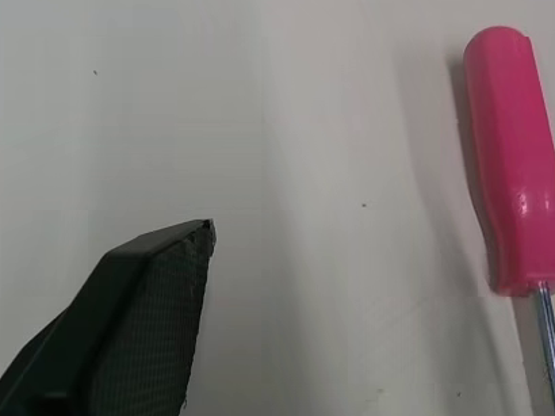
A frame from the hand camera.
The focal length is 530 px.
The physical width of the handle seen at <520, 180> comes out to 0.8 inches.
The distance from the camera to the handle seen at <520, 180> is 5.9 inches.
